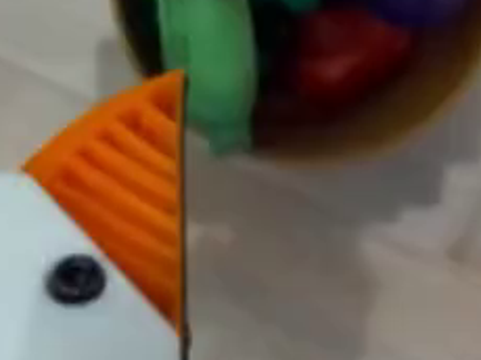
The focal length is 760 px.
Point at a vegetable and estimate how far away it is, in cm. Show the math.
Location: (203, 21)
Opposite edges: (158, 33), (251, 17)
Apparent span = √((251 − 158)² + (33 − 17)²) = 94 px
True span ≈ 3.7 cm
Distance = focal length × true span ÷ apparent span = 760 × 3.7 ÷ 94 = 29.9 cm
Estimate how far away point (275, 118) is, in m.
0.337
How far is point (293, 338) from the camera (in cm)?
38.5
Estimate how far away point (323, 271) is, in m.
0.384
